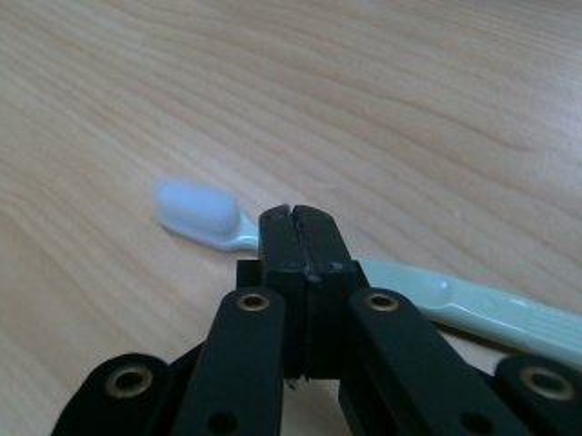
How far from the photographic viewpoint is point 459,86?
0.143 metres

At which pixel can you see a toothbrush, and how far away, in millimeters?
(461, 302), 84 millimeters

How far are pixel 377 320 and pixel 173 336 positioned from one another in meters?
0.060

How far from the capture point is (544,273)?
10.9cm

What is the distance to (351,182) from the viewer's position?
0.412 feet

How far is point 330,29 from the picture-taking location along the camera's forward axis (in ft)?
0.531

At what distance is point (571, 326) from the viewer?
0.081 metres

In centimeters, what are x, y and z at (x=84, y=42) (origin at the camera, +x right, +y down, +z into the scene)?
(-9.1, -7.8, 16.7)

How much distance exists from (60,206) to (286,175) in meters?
0.076

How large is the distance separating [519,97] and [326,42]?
7.2 centimetres

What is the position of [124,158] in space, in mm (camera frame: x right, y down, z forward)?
(-58, -21, 134)

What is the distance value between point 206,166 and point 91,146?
0.045 m

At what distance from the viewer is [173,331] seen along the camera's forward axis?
0.342ft

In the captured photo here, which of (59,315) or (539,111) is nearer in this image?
(59,315)

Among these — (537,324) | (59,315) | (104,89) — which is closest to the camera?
(537,324)

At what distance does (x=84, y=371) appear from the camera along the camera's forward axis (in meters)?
0.100

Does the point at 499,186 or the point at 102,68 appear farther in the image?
the point at 102,68

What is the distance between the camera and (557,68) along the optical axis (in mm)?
145
